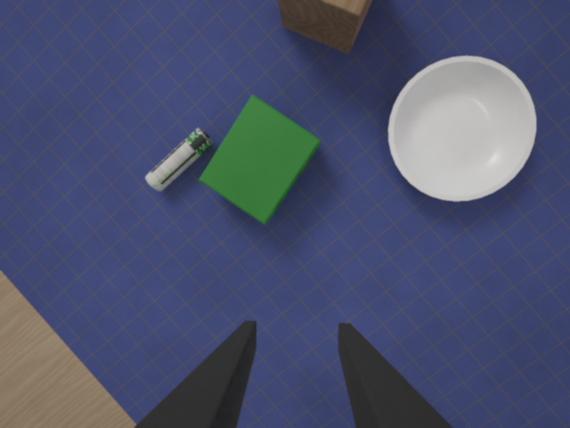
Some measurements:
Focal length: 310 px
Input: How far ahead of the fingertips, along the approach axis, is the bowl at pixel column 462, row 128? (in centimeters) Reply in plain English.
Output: Something like 4.6 centimetres.
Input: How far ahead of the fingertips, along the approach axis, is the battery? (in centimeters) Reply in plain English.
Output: Something like 4.3 centimetres.
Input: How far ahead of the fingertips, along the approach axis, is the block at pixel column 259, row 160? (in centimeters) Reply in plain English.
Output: Something like 2.8 centimetres.
